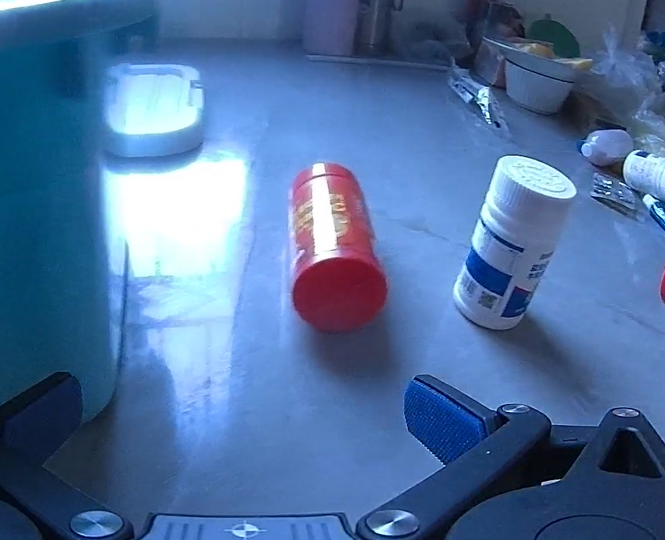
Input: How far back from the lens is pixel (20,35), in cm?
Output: 7.7 cm.
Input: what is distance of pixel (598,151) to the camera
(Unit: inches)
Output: 21.1 in.
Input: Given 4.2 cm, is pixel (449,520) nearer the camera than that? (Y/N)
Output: N.
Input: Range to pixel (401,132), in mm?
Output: 519 mm.
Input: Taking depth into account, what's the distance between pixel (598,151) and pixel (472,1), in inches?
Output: 18.0 in.
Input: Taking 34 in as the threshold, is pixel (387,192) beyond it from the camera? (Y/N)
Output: N.
